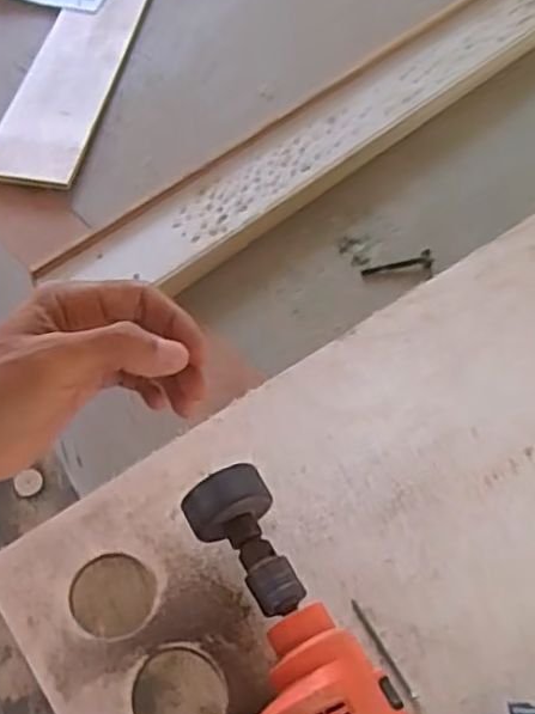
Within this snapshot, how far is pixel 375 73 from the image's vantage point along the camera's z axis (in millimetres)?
982

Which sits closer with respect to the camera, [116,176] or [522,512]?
[522,512]

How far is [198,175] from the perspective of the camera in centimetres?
87.6

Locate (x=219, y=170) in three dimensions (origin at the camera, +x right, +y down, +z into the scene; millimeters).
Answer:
(-59, -216, 880)

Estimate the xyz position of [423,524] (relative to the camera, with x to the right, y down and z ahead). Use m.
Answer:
(0.114, 0.127, 0.609)

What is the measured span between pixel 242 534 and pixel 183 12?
83.8 centimetres

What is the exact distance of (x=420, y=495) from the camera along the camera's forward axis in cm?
62.2

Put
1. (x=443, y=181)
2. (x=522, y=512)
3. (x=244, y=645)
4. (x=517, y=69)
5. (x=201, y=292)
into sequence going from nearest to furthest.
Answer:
(x=244, y=645) → (x=522, y=512) → (x=201, y=292) → (x=443, y=181) → (x=517, y=69)

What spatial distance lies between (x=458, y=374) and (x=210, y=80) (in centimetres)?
54.0

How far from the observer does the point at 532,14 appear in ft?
3.49

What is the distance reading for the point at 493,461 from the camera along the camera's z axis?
0.64 meters

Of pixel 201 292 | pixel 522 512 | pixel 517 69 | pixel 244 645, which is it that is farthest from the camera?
pixel 517 69

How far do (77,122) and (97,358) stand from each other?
0.68m

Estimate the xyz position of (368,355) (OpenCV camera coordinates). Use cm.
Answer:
(8.4, -0.2, 69.4)

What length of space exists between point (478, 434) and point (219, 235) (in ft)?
1.13

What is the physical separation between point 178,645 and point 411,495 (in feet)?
0.70

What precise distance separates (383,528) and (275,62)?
66.6 cm

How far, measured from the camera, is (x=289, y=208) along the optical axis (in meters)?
0.86

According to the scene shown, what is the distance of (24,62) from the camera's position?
3.294 feet

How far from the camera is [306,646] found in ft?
1.59

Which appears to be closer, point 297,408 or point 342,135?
point 297,408

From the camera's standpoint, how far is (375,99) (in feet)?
3.12

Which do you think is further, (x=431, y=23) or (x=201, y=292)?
(x=431, y=23)
